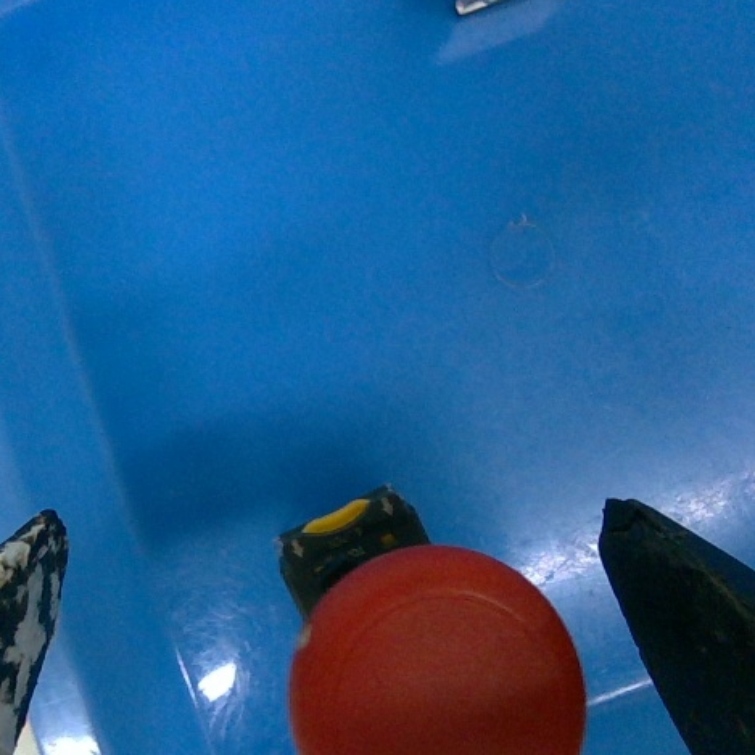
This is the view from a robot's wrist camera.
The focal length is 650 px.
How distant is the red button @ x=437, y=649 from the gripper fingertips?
27 mm
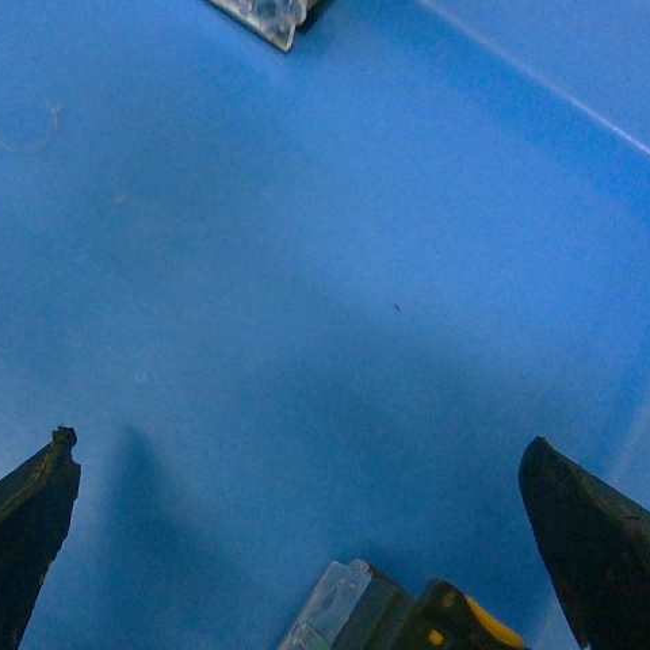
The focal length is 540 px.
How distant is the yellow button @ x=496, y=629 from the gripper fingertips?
45 mm
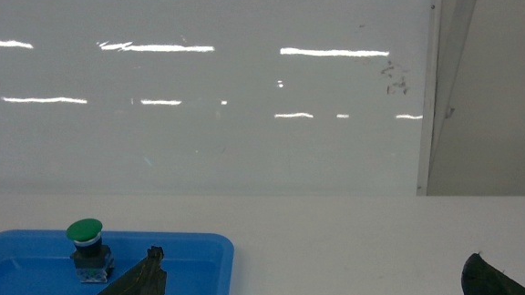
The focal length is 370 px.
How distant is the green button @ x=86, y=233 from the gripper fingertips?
387 mm
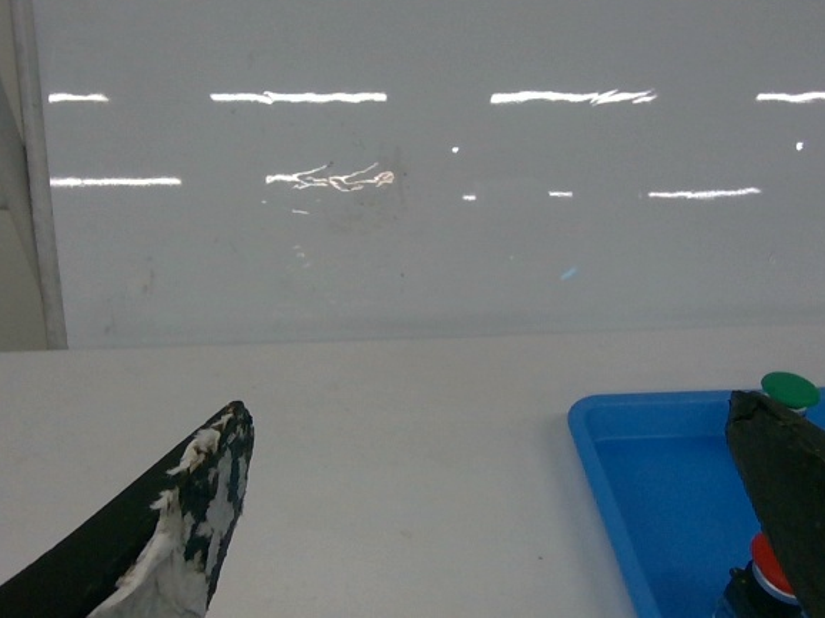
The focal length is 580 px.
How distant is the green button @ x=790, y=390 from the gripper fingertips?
398 mm
